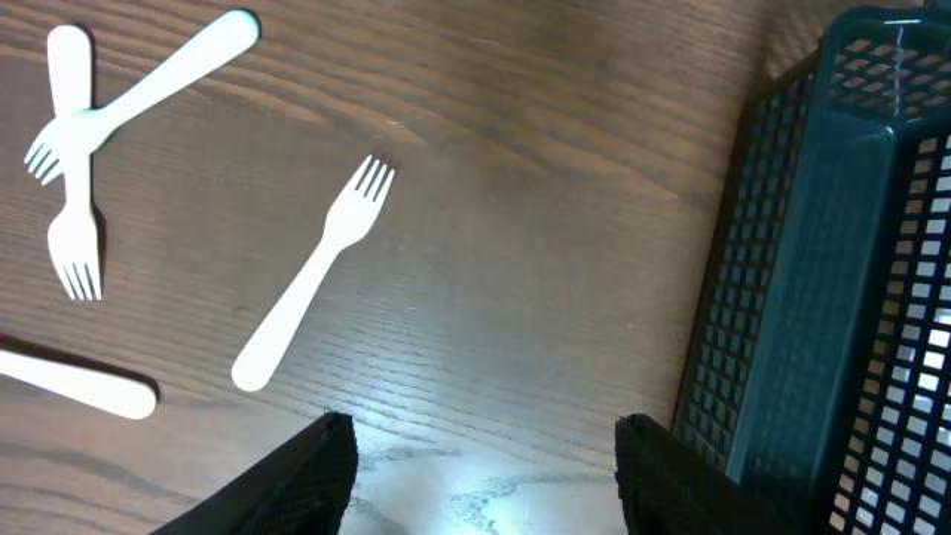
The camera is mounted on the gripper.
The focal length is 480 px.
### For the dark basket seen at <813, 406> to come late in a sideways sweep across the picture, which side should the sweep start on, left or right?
left

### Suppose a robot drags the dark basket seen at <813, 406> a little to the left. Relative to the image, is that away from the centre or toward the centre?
toward the centre

